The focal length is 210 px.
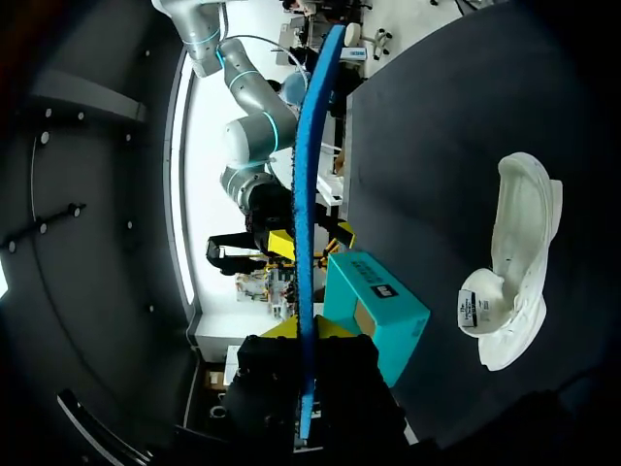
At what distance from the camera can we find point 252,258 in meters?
2.465

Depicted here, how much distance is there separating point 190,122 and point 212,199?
1.332m

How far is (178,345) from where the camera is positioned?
8.840ft

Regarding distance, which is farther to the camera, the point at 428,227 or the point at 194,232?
the point at 194,232

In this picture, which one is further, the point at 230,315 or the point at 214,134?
the point at 230,315

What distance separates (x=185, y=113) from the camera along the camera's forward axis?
91.40 inches

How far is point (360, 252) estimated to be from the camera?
2.259ft

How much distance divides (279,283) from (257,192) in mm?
3127

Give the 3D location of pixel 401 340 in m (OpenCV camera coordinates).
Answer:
(0.201, 0.222, 0.374)

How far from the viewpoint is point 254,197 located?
337 mm

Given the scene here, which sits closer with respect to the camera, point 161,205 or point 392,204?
point 392,204

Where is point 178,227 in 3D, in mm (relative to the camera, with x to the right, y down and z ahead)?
(-1941, -156, 2600)

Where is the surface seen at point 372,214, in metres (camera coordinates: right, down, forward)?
(0.211, -0.080, 0.657)

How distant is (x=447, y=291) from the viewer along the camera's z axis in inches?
12.94

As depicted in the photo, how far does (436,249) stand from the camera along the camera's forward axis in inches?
14.55

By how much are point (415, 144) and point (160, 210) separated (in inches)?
125.32

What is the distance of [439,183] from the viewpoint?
0.350 meters

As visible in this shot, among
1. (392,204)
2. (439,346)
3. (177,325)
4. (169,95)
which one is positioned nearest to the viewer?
(439,346)

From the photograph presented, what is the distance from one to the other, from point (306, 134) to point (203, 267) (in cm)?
364.5

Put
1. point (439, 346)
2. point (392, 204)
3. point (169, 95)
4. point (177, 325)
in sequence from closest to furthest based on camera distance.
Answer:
point (439, 346), point (392, 204), point (169, 95), point (177, 325)

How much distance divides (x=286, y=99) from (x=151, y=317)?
150.85 inches

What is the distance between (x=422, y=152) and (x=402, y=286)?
33.1 centimetres

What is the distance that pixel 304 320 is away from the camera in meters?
0.082
